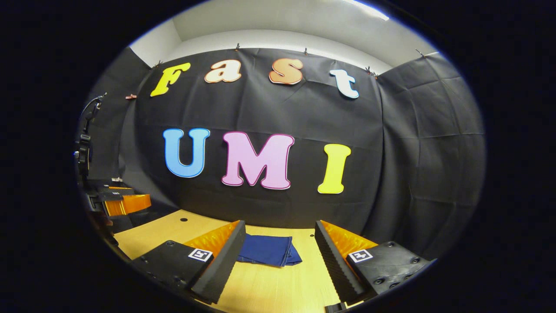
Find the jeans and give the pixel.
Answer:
(266, 250)

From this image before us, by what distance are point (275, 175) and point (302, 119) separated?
377 mm

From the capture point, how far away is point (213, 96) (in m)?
0.690

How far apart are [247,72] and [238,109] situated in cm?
31.2

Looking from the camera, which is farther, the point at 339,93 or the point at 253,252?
the point at 339,93

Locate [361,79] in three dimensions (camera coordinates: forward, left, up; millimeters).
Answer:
(777, -656, 719)

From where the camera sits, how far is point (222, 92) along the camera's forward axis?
69.3 centimetres

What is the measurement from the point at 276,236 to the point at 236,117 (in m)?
0.800

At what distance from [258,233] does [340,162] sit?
68.1 centimetres

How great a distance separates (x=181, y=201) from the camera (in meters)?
0.743

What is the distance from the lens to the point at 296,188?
72.6 centimetres

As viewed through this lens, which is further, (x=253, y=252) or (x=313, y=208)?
(x=313, y=208)

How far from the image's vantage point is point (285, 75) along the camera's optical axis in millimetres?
744

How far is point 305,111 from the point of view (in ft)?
2.403

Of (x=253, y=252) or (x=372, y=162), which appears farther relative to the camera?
(x=372, y=162)

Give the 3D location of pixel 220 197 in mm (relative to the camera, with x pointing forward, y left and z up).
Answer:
(725, 339, -247)

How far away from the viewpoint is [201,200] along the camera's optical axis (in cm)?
73.4

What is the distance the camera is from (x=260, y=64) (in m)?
0.729
